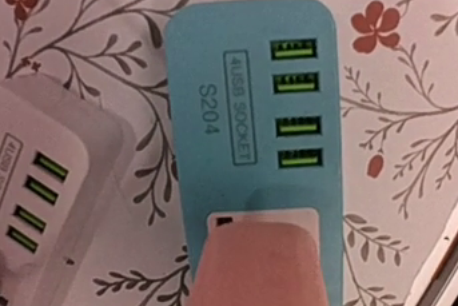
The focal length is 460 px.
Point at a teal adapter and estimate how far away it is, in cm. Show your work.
Pixel: (251, 64)
Opposite edges: (179, 174), (341, 165)
Size in pixels = sqrt((341 - 179)**2 + (174 - 165)**2) = 162 px
Actual size ~ 4.7 cm
Depth = focal length * actual size / size in pixels = 460 * 4.7 / 162 = 13.3 cm
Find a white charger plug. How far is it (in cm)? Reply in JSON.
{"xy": [38, 151], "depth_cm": 13.4}
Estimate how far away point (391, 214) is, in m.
0.164
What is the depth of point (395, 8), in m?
0.149
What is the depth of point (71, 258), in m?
0.175
